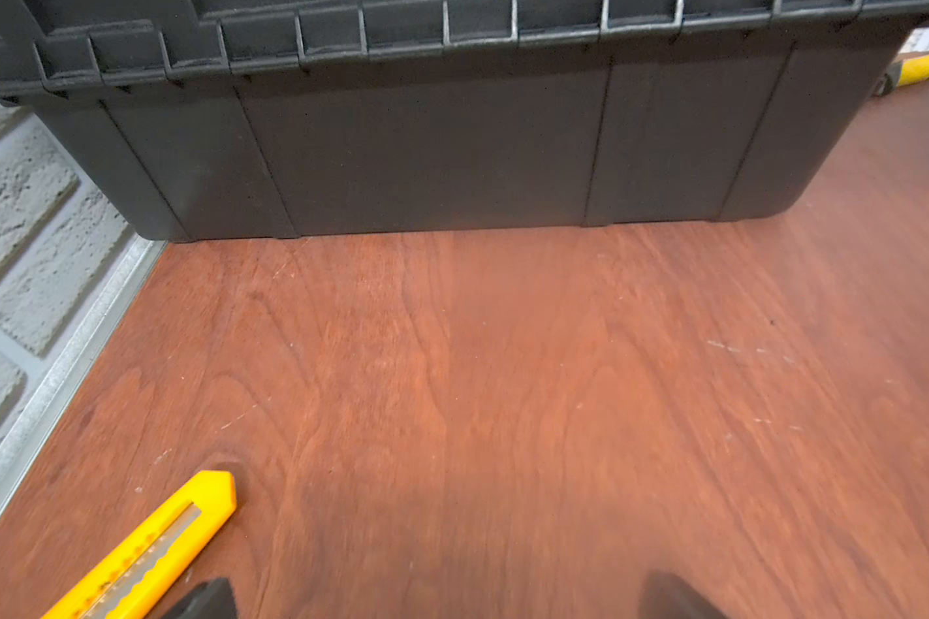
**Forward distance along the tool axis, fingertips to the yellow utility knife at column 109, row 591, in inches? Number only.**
1.9

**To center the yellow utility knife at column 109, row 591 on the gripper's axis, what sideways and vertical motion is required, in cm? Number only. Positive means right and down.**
-12.7, 6.7

